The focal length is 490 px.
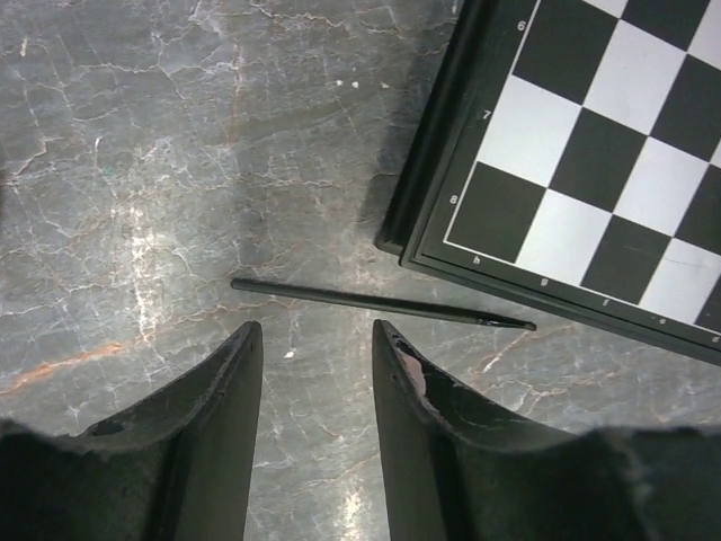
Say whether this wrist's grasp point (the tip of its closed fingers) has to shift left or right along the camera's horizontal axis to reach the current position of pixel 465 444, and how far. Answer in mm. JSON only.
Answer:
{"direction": "right", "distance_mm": 26}

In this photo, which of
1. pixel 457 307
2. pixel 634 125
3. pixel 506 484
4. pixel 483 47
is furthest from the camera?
pixel 457 307

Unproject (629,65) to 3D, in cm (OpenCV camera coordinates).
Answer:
(11.0, -8.4, 20.8)

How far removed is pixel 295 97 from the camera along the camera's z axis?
0.702ft

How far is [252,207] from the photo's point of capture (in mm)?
222

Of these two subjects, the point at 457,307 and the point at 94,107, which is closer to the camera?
the point at 94,107

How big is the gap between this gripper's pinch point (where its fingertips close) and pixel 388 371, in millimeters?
47

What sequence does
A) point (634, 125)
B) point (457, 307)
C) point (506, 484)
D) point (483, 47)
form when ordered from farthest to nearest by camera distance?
point (457, 307), point (634, 125), point (483, 47), point (506, 484)

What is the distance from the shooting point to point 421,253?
208 mm

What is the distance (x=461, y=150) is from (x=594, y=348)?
0.160 metres

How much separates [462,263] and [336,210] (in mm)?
63

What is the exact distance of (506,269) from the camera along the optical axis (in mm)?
220

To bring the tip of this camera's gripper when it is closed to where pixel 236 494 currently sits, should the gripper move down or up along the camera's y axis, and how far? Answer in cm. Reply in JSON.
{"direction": "down", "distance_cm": 2.5}

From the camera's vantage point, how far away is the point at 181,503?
58 millimetres

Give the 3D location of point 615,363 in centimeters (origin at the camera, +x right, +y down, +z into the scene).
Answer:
(14.9, 5.5, 29.6)

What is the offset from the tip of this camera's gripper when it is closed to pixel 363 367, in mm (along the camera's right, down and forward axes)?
(15, 32, 108)

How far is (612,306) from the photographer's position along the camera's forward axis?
0.782 feet

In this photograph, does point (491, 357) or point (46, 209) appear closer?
point (46, 209)

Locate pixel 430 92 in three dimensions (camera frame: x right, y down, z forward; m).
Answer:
(0.032, -0.082, 0.228)

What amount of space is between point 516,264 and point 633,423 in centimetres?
16.7

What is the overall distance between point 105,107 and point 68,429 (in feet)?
0.506

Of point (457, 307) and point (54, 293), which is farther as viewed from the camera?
point (457, 307)

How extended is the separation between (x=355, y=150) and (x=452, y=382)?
15.2 cm

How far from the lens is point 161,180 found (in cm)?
20.9

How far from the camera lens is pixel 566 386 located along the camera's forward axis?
292 millimetres

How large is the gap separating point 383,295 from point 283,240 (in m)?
0.059

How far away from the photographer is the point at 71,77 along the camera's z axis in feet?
0.622
